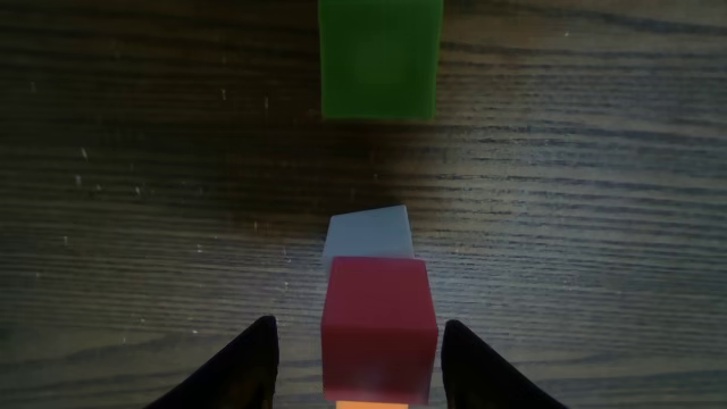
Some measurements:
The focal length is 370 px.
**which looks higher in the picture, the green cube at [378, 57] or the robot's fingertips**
The green cube at [378, 57].

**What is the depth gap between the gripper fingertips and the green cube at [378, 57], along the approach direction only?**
Approx. 1.4 centimeters.

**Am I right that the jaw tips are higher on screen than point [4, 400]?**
Yes.

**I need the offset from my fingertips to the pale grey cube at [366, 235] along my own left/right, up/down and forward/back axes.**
0.1 centimeters to the right; 1.7 centimeters up; 2.6 centimeters forward.

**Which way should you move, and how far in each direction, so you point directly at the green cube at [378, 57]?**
0.4 centimeters to the right; 6.8 centimeters up.

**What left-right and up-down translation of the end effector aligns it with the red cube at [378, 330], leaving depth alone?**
0.6 centimeters to the right; 1.6 centimeters up.

